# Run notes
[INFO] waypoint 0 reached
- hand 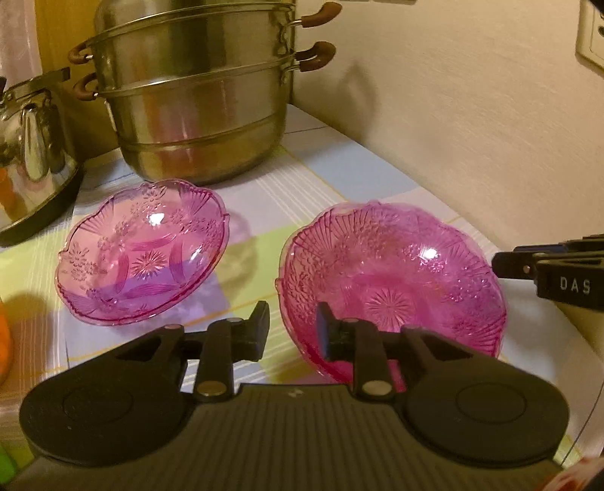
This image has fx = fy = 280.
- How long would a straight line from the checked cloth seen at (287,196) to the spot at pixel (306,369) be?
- 20.9 cm
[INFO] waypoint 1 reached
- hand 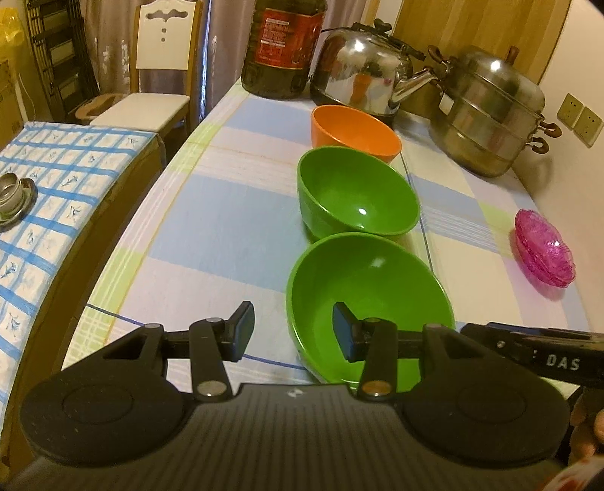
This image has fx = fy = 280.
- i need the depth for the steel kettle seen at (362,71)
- 51.3 cm
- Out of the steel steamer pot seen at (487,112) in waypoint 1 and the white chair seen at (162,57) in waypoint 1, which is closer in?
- The steel steamer pot
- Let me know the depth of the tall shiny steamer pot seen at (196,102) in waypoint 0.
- 26.8 cm
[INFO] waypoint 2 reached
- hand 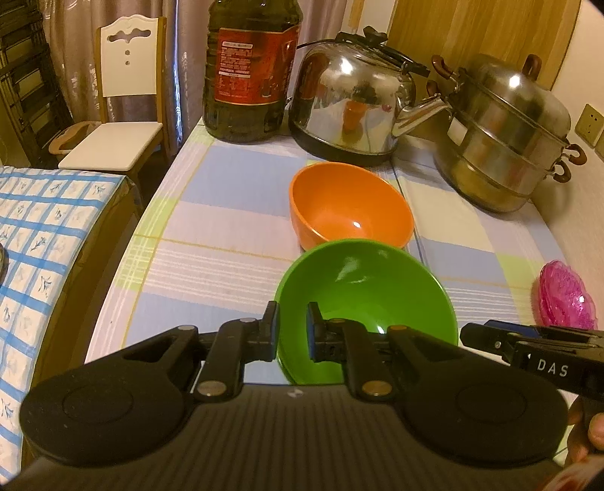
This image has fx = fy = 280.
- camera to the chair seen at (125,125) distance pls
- 111.1 cm
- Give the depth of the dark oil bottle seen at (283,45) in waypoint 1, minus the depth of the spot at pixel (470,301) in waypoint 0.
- 28.2 cm
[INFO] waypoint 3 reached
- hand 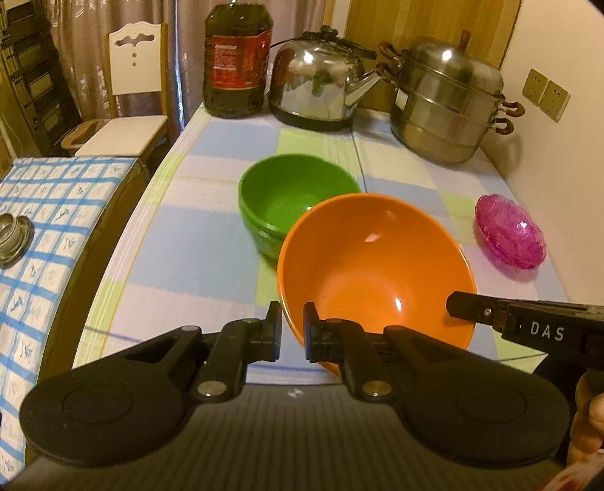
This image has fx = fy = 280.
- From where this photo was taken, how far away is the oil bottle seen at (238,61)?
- 51.7 cm
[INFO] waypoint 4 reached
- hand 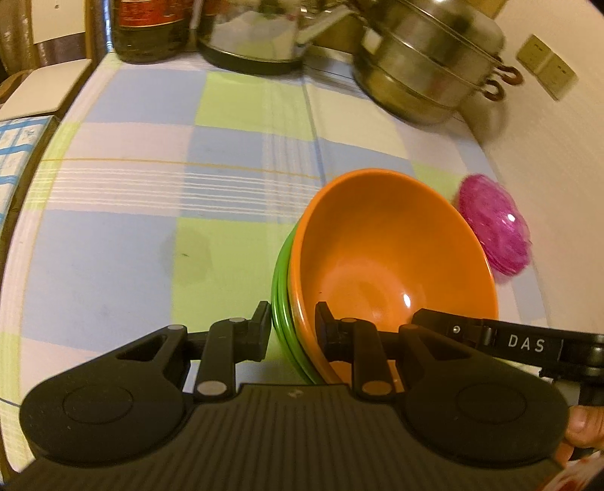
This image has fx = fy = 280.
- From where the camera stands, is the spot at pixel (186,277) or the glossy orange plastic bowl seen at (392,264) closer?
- The glossy orange plastic bowl seen at (392,264)
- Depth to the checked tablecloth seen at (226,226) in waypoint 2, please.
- 35.9 cm
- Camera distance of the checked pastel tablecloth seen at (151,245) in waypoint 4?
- 26.2 cm
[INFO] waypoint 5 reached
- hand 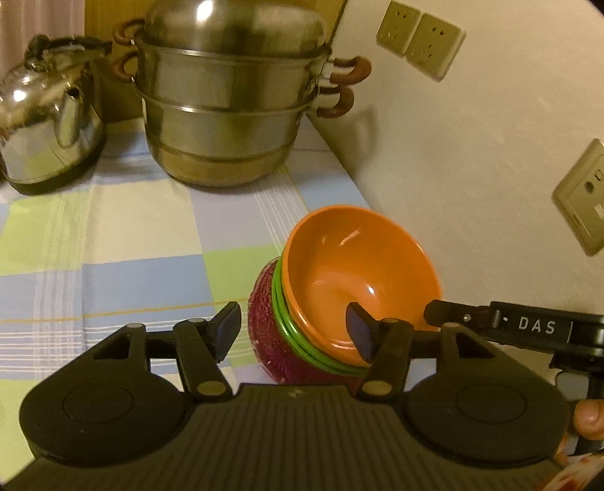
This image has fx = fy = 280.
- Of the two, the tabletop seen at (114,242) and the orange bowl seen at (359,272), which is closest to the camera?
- The orange bowl
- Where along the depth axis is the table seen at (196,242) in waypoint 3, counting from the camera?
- 38.7 cm
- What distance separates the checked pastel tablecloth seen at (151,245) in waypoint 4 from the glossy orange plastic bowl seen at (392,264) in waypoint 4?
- 22.7 cm
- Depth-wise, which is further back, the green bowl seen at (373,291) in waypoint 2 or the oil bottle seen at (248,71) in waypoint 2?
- The oil bottle
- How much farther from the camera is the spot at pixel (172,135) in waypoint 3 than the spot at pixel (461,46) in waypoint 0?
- 125.6 cm
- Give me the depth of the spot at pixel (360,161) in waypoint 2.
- 49.1 cm
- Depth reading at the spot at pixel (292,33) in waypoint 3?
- 126.1 cm
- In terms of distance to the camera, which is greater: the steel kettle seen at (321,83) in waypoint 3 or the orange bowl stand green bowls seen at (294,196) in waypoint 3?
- The steel kettle
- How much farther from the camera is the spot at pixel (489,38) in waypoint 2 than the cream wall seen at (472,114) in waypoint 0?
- 14.1 cm
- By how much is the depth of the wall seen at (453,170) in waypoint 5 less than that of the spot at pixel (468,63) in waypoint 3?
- 9.9 cm
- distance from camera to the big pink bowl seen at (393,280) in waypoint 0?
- 24.4 cm
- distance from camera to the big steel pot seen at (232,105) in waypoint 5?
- 30.9 cm
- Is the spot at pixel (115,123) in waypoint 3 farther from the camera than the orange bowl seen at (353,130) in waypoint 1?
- Yes
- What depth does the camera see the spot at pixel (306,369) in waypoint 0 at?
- 19.3 cm
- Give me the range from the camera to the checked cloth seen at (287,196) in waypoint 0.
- 34.2 cm
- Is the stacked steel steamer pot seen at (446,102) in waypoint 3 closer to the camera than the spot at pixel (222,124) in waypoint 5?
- No
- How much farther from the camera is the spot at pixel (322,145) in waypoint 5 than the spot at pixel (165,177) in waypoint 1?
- 21.8 cm
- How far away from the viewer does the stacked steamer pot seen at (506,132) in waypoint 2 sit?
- 36.5 cm
